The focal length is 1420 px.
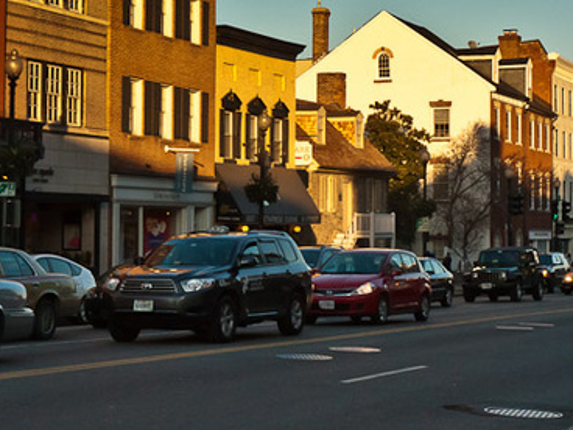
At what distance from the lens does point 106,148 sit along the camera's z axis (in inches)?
1716

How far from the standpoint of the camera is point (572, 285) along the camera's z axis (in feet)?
186

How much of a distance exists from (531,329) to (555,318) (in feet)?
16.3

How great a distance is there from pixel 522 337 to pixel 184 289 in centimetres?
720

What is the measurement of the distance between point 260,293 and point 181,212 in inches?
967

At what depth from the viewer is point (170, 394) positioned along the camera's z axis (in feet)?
49.5

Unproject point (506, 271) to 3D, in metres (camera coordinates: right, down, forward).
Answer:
(7.13, 1.84, 45.78)

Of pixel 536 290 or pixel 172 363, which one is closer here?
pixel 172 363

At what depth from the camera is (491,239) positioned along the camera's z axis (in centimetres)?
7546

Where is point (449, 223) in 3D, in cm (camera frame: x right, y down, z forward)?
(844, 44, 7338)

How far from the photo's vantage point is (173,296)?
21995mm

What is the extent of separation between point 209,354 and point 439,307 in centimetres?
2092

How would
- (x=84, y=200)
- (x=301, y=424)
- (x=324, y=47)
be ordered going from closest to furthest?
(x=301, y=424) → (x=84, y=200) → (x=324, y=47)

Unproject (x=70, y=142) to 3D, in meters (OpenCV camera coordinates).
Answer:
(-6.36, -2.14, 42.01)

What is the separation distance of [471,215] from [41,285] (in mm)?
51657

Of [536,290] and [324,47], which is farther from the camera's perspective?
[324,47]

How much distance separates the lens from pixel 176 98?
47791 mm

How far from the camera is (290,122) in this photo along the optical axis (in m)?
55.8

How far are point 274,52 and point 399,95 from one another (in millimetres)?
24711

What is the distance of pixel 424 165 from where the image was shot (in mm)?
70162

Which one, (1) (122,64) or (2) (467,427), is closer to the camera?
(2) (467,427)

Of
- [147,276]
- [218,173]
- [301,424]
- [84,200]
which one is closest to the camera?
[301,424]

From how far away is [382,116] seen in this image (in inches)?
2804
